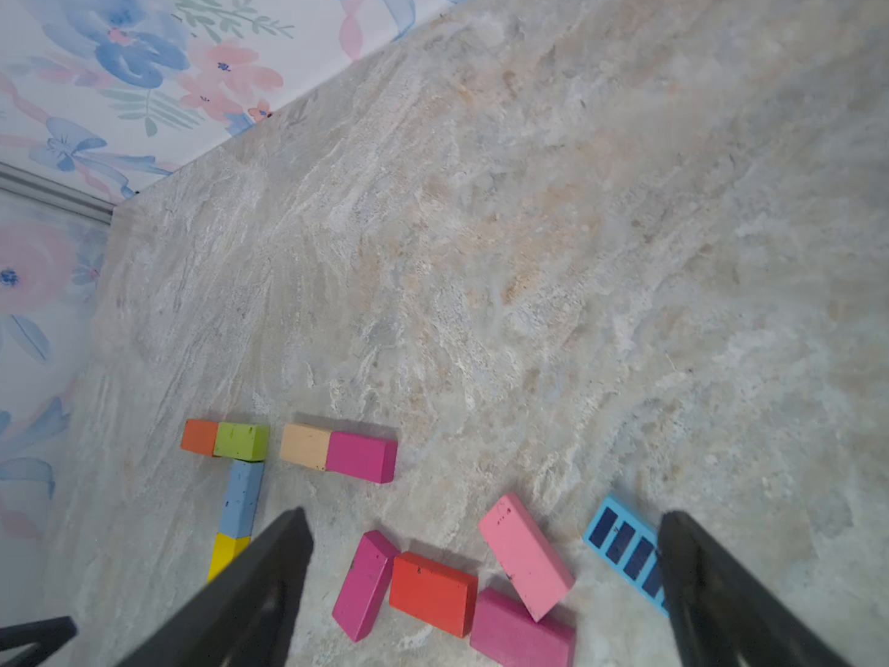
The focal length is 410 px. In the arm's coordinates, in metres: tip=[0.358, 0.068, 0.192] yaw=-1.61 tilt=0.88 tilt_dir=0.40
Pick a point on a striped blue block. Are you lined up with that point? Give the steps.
Striped blue block: at (621, 545)
Spot straight below the gripper: (630, 479)
Error right in the picture ~ -0.006 m
Error up in the picture ~ -0.032 m
Picture right, in the arm's axes = (cos(yaw), sin(yaw)) = (cos(-1.61), sin(-1.61)) = (-0.039, -0.999)
Picture up, in the arm's axes = (-sin(yaw), cos(yaw)) = (0.999, -0.039)
Move = error right * picture right + error up * picture up = -0.006 * (-0.039, -0.999) + (-0.032) * (0.999, -0.039) = (-0.032, 0.007) m
Target = tip + move = (0.358, 0.068) + (-0.032, 0.007) = (0.326, 0.075) m
Distance to move = sqrt((-0.032)**2 + 0.007**2) = 0.033 m
Lined up (within 0.02 m)? 0.033 >= 0.02, so no
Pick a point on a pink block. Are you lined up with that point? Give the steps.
Pink block: at (527, 555)
Spot straight below the gripper: (630, 479)
Error right in the picture ~ -0.062 m
Error up in the picture ~ -0.042 m
Picture right, in the arm's axes = (cos(yaw), sin(yaw)) = (cos(-1.61), sin(-1.61)) = (-0.039, -0.999)
Picture up, in the arm's axes = (-sin(yaw), cos(yaw)) = (0.999, -0.039)
Move = error right * picture right + error up * picture up = -0.062 * (-0.039, -0.999) + (-0.042) * (0.999, -0.039) = (-0.040, 0.064) m
Target = tip + move = (0.358, 0.068) + (-0.040, 0.064) = (0.318, 0.132) m
Distance to move = sqrt((-0.040)**2 + 0.064**2) = 0.075 m
Lined up (within 0.02 m)? 0.075 >= 0.02, so no
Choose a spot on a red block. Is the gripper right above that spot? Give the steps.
Red block: at (434, 591)
Spot straight below the gripper: (630, 479)
Error right in the picture ~ -0.130 m
Error up in the picture ~ -0.070 m
Picture right, in the arm's axes = (cos(yaw), sin(yaw)) = (cos(-1.61), sin(-1.61)) = (-0.039, -0.999)
Picture up, in the arm's axes = (-sin(yaw), cos(yaw)) = (0.999, -0.039)
Move = error right * picture right + error up * picture up = -0.130 * (-0.039, -0.999) + (-0.070) * (0.999, -0.039) = (-0.065, 0.133) m
Target = tip + move = (0.358, 0.068) + (-0.065, 0.133) = (0.293, 0.201) m
Distance to move = sqrt((-0.065)**2 + 0.133**2) = 0.148 m
Lined up (within 0.02 m)? 0.148 >= 0.02, so no
